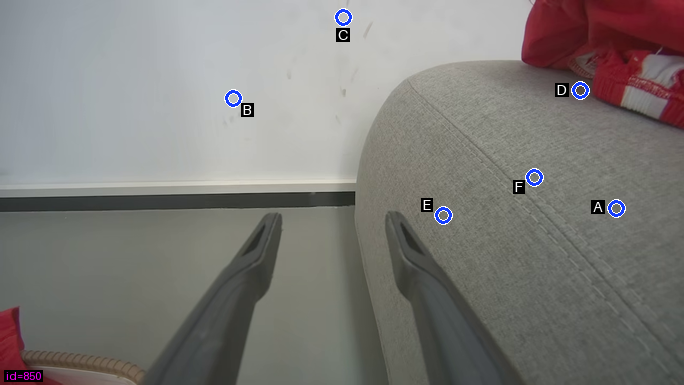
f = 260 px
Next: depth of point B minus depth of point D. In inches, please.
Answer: 9.9 inches
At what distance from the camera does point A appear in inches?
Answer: 4.2 inches
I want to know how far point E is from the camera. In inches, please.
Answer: 6.7 inches
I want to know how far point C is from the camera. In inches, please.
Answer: 14.7 inches
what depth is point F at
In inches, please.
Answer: 5.3 inches
